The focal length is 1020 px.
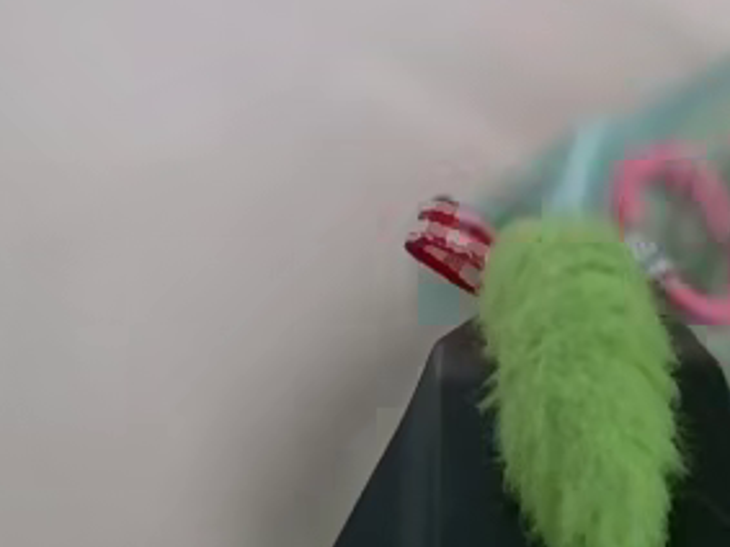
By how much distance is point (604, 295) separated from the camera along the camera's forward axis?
0.249 feet

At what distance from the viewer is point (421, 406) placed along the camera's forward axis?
0.242 ft

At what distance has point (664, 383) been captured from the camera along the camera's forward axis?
6.9cm

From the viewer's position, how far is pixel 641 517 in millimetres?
60

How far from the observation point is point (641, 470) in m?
0.06

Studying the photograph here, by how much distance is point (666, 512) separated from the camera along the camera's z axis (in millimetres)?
61

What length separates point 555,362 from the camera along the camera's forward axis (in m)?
0.07

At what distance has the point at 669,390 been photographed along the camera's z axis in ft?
0.23
